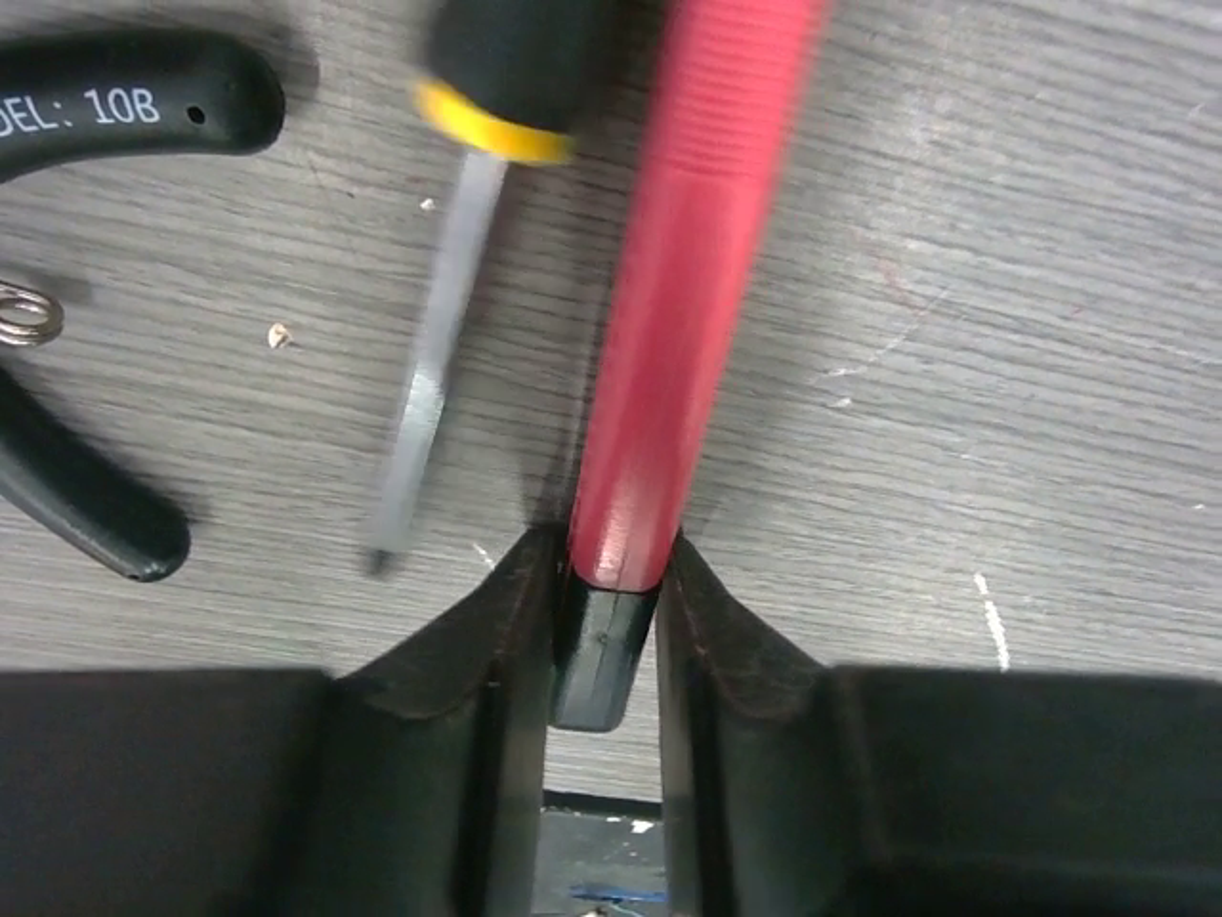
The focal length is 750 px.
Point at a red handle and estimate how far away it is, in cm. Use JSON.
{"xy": [732, 67], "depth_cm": 8.1}
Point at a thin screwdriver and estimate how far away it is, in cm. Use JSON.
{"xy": [510, 65], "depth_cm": 8.2}
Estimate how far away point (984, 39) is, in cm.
8.7
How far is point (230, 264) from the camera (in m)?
0.108
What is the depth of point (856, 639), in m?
0.171
